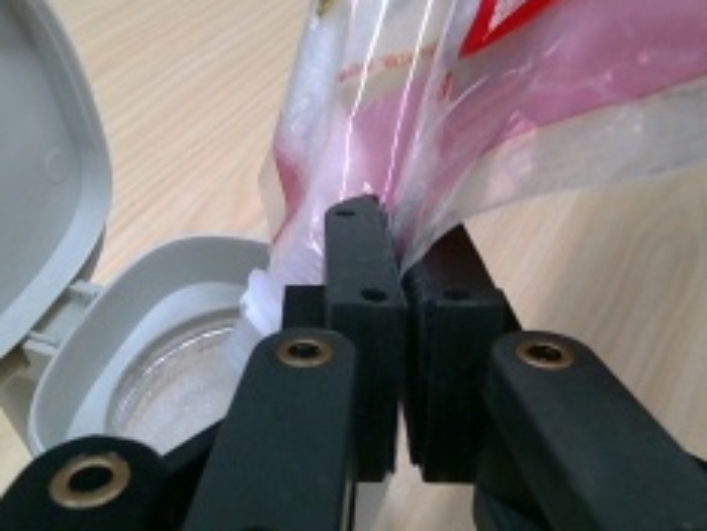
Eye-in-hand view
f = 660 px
pixel (441, 520) or pixel (22, 34) nearer to camera
Reply in plain English. That would be pixel (22, 34).
Which of pixel (13, 1) and pixel (614, 192) is at the front, depth-wise? Reply in plain English. That would be pixel (13, 1).
Can you tell me which is farther away, pixel (86, 25) or pixel (219, 171)? Reply in plain English. Pixel (86, 25).
What's the distance to pixel (578, 286) from the camera position? (in mm) A rough figure will do. Reply in plain English. I'd estimate 294 mm.
